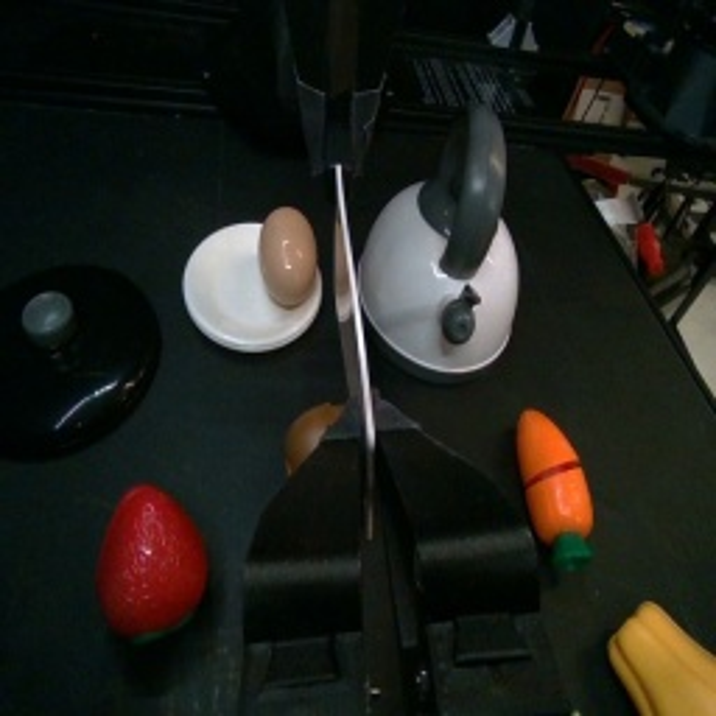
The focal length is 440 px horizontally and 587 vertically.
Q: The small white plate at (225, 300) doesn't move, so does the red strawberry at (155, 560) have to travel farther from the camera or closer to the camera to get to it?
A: farther
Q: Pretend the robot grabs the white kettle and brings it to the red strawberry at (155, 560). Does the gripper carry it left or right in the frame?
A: left
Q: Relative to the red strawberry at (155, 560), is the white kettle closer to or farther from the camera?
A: farther
